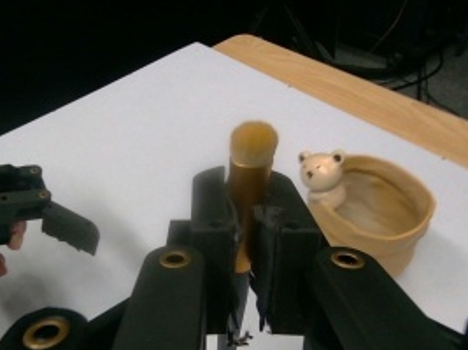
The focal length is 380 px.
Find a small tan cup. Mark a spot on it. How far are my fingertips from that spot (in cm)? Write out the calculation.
Where the fingertips would meet: pixel (231, 205), depth ≈ 11.2 cm
Small tan cup: pixel (377, 214), depth ≈ 30.3 cm
Forward = object depth − fingertip depth = 30.3 − 11.2 = 19.1 cm
Right of the fingertips ≈ 13.2 cm
Down from the fingertips ≈ 1.8 cm
Straight-line distance = √(forward² + right² + down²) = √(19.1² + 13.2² + 1.8²) = 23.3 cm
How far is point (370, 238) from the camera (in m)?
0.23
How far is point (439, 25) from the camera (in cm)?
149.3
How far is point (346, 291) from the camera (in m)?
0.06
